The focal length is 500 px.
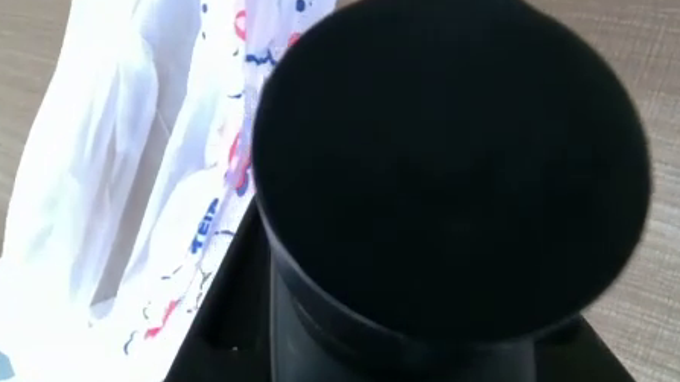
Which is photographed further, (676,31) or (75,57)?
(75,57)

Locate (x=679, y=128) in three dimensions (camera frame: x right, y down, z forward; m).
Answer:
(0.157, -0.029, 0.235)

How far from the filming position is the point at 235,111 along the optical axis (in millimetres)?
306

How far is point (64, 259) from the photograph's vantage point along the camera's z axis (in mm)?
329

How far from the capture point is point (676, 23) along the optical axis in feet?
0.810

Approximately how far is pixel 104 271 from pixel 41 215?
0.056 metres

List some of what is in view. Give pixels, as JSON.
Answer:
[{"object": "bag", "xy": [142, 224]}]

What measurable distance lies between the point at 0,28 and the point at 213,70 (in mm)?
249

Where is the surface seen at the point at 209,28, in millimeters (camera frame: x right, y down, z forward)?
(-79, -98, 303)

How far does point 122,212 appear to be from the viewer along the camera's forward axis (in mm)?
355

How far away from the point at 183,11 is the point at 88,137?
112 mm

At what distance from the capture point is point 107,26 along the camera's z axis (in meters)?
0.351

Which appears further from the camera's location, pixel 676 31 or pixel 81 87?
pixel 81 87

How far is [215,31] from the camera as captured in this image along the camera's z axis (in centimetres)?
30.3

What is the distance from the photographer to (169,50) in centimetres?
35.4

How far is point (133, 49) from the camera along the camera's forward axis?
35.1 cm

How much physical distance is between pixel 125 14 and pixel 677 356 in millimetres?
385
